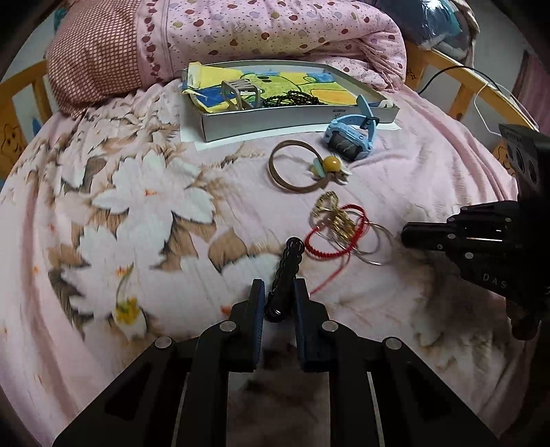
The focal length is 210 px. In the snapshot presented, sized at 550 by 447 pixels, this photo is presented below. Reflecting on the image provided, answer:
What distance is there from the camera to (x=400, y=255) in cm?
15.5

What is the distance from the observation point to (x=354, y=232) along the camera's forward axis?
6.39 inches

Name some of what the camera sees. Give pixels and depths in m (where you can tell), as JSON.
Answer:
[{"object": "black beaded bracelet", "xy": [284, 275]}, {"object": "bedspread", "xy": [120, 241], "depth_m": 0.128}]

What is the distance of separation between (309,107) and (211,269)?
217 mm

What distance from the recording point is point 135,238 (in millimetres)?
132

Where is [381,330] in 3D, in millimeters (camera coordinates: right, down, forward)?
(69, 64, 115)

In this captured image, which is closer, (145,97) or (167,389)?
(167,389)

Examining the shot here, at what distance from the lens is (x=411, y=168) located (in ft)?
0.765

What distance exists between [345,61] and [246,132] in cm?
43.6

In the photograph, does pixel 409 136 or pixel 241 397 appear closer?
pixel 241 397

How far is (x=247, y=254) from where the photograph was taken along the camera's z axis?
0.138 meters

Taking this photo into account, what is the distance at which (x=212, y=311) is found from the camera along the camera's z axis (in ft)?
0.369

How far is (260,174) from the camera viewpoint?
185mm

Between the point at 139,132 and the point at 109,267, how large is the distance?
195 mm

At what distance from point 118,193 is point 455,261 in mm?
289

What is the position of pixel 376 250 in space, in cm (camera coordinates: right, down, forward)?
(8.0, 1.5, 15.5)

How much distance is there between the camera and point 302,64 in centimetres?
37.9

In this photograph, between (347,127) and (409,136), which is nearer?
(347,127)
